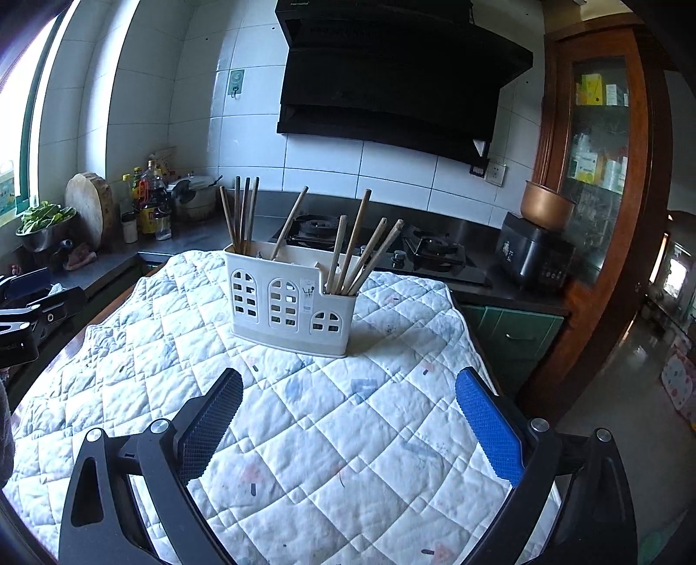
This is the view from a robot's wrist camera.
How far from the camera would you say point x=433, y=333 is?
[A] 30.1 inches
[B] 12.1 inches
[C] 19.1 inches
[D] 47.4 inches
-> [C] 19.1 inches
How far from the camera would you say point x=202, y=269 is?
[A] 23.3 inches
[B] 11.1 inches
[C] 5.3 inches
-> [A] 23.3 inches
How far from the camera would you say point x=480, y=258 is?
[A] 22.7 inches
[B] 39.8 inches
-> [B] 39.8 inches
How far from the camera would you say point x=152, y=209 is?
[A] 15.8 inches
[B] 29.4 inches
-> [B] 29.4 inches
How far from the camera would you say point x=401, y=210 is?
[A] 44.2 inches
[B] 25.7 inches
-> [A] 44.2 inches
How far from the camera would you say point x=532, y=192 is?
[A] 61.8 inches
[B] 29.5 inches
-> [B] 29.5 inches
